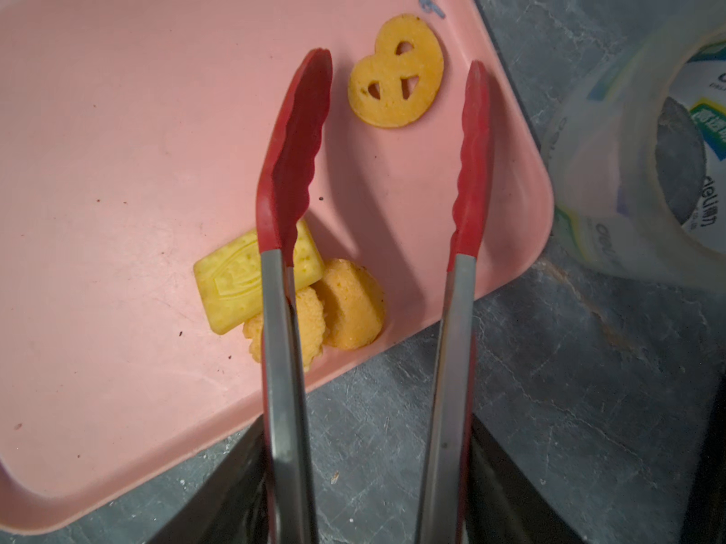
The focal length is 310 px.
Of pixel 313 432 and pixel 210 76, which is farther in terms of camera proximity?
pixel 313 432

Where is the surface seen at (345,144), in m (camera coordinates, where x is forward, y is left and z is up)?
(0.146, 0.008, 0.058)

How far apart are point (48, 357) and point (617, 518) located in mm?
310

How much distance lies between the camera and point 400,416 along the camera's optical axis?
0.16 metres

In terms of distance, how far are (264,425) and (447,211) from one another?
0.388ft

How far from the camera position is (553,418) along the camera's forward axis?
0.17 metres

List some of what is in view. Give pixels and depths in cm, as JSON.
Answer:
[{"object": "bench", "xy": [599, 400], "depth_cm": 16.4}, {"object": "tape roll", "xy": [693, 141], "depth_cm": 15.1}, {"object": "pretzel-shaped cookie", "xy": [394, 70], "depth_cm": 13.7}]

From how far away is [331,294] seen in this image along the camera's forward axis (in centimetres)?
14.0

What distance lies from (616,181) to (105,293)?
0.752 feet

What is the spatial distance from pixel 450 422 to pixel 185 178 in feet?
0.49

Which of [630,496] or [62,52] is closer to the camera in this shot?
[62,52]

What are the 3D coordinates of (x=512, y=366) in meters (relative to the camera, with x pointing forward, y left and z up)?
(0.162, -0.079, -0.046)

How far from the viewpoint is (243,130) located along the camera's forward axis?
0.14 m

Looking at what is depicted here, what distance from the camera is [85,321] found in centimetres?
15.3

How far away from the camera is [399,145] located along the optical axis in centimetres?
14.7

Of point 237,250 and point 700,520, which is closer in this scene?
point 237,250

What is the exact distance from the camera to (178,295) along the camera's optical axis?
0.499 ft

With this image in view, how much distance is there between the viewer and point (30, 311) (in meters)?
0.15
